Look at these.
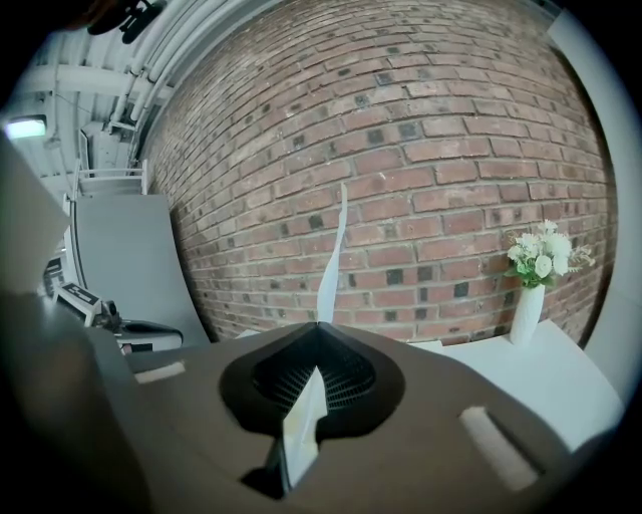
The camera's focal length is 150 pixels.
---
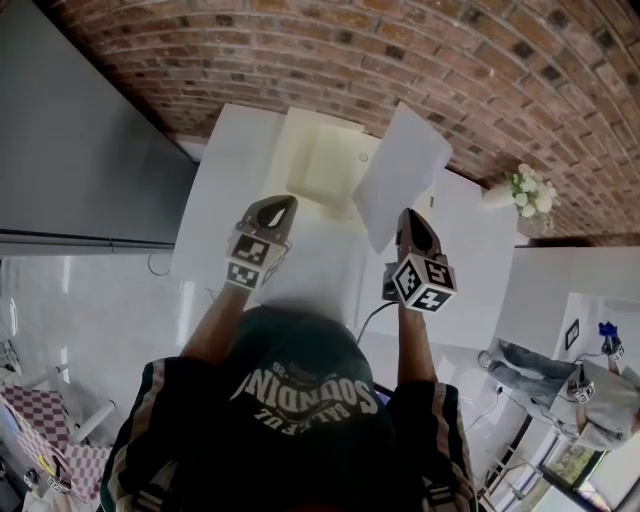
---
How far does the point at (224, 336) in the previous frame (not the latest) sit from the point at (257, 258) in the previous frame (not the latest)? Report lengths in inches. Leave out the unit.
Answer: 26.3
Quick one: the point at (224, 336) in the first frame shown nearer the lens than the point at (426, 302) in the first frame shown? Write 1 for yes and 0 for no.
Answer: 0
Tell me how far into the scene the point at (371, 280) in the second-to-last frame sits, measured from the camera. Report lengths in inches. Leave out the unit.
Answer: 15.3
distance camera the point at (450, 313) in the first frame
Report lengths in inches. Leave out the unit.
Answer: 12.9
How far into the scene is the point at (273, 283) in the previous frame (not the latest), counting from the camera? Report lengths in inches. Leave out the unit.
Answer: 20.1
